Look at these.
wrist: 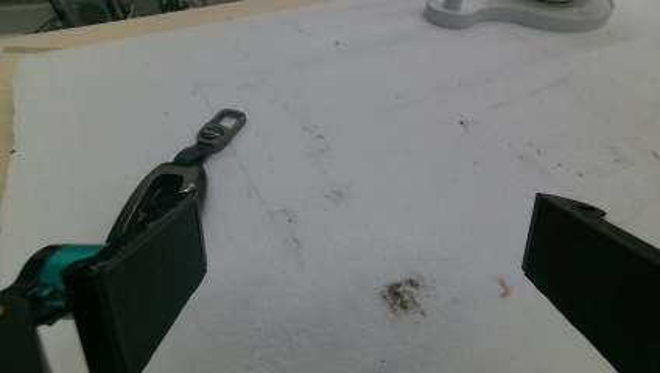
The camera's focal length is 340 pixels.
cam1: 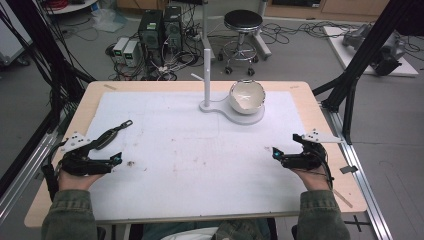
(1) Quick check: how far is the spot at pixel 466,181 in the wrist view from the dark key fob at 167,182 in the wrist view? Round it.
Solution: 0.19 metres
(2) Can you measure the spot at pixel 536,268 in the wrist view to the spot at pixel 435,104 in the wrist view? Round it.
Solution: 0.21 metres
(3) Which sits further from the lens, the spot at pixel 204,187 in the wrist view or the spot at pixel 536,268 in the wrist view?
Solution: the spot at pixel 204,187 in the wrist view
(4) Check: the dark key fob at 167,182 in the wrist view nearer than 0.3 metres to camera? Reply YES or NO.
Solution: YES
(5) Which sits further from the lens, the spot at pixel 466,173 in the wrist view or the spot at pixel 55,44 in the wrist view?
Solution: the spot at pixel 55,44 in the wrist view
